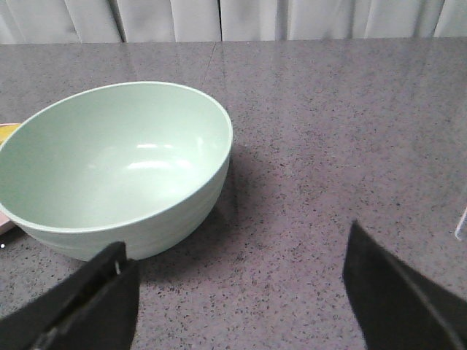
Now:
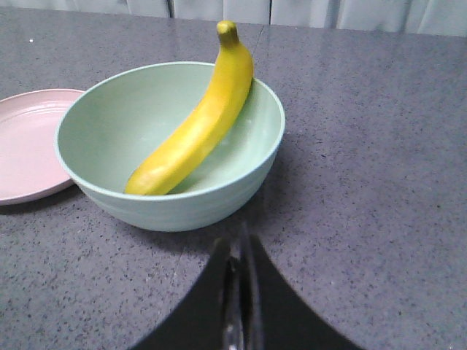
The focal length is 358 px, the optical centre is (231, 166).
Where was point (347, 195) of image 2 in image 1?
[308, 202]
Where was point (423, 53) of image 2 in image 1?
[371, 56]
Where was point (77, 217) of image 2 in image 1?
[26, 258]
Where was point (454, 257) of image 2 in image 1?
[418, 254]
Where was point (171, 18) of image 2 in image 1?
[123, 43]
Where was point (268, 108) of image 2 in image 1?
[218, 122]
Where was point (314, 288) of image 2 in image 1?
[281, 305]
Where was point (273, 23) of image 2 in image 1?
[225, 40]
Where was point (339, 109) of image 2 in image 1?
[295, 117]
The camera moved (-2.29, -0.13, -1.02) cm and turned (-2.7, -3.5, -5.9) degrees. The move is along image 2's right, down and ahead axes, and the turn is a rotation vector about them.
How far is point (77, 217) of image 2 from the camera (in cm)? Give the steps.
Match in image 1: (26, 258)
Lens distortion: small
Corrected for the turn = (26, 258) rotated by (2.7, 3.5, 5.9) degrees = (49, 218)
Shift in x = 49 − 77 = -28 px
Pixels from centre = 49 − 231 = -182 px
Depth = (focal length × move right − pixels from centre × move ahead) ÷ shift = (358 × (-2.29) − (-182) × (-1.02)) ÷ (-28) = (-819.82 − 185.64) ÷ (-28) = -1005.46 ÷ (-28) = 35.9 cm
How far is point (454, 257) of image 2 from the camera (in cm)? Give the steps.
Match in image 1: (418, 254)
Lens distortion: small
Corrected for the turn = (418, 254) rotated by (2.7, 3.5, 5.9) degrees = (435, 259)
Shift in x = 435 − 454 = -19 px
Pixels from centre = 435 − 231 = 204 px
Depth = (focal length × move right − pixels from centre × move ahead) ÷ shift = (358 × (-2.29) − 204 × (-1.02)) ÷ (-19) = (-819.82 − (-208.08)) ÷ (-19) = -611.74 ÷ (-19) = 32.2 cm
